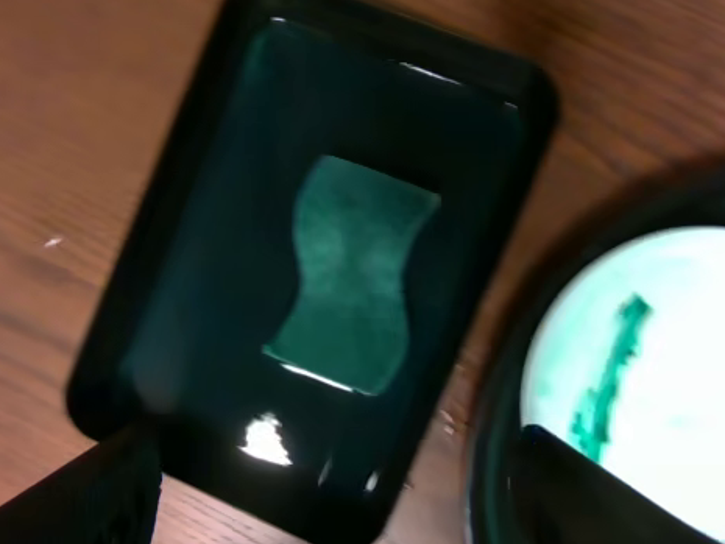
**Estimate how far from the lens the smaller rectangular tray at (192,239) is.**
0.302m

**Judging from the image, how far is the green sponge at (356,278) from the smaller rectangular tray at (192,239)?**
0.106m

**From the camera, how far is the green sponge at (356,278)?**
0.276m

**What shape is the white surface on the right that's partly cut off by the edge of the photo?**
Round

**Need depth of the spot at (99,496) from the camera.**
0.071m

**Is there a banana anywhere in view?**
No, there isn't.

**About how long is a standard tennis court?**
A standard tennis court is about 24 metres (78 feet) long.

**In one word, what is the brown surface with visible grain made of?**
Wood

